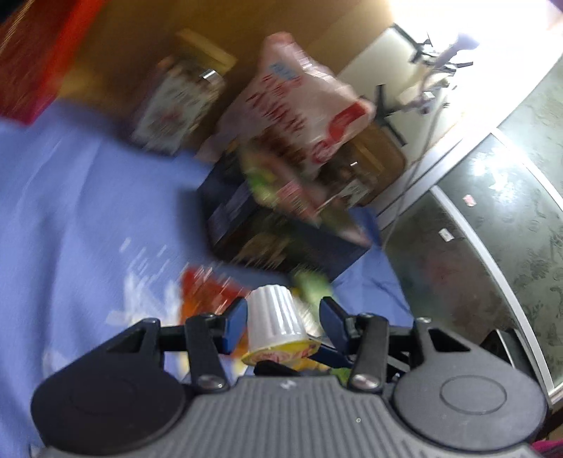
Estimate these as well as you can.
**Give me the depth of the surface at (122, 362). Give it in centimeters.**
6.0 centimeters

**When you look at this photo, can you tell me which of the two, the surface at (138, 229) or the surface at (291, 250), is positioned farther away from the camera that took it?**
the surface at (291, 250)

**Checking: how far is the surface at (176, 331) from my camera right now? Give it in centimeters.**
9.0 centimeters

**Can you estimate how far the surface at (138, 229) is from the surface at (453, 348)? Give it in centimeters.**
23.0 centimeters

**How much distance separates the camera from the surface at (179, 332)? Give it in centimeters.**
8.9 centimeters

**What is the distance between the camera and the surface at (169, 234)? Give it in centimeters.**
22.4 centimeters

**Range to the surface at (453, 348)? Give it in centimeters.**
7.3 centimeters

